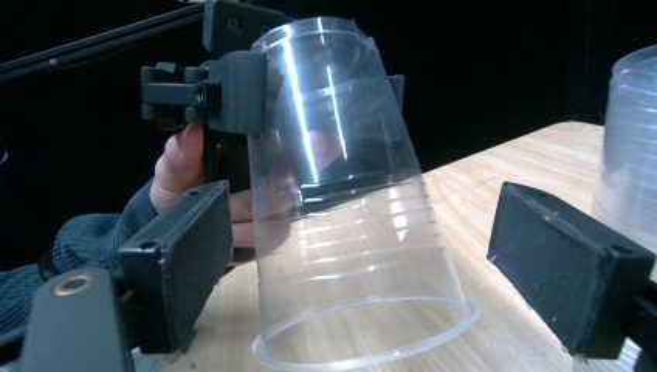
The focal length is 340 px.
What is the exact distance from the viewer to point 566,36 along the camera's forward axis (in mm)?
1078

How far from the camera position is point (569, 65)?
1141 millimetres

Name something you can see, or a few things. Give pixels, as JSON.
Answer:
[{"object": "single clear plastic cup", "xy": [341, 202]}]

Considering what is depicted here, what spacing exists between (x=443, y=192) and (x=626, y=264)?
36.9 centimetres

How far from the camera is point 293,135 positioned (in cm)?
8.0

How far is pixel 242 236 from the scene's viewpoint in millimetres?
187

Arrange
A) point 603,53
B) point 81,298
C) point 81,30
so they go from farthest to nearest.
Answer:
point 603,53 > point 81,30 > point 81,298

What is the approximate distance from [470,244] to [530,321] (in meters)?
0.101

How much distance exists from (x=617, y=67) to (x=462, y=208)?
291 mm

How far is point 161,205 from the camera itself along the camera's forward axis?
0.208 meters

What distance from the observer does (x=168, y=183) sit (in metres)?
0.192

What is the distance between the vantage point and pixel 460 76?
1.011 meters

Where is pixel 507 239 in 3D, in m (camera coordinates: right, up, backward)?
(0.059, -0.018, -0.111)

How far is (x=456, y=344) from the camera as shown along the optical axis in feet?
0.789

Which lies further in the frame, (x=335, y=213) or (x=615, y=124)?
(x=615, y=124)

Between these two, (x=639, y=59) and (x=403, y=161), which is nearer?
(x=403, y=161)

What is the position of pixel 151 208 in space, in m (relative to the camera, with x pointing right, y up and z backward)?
(-0.114, -0.015, -0.216)

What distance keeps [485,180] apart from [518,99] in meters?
0.848
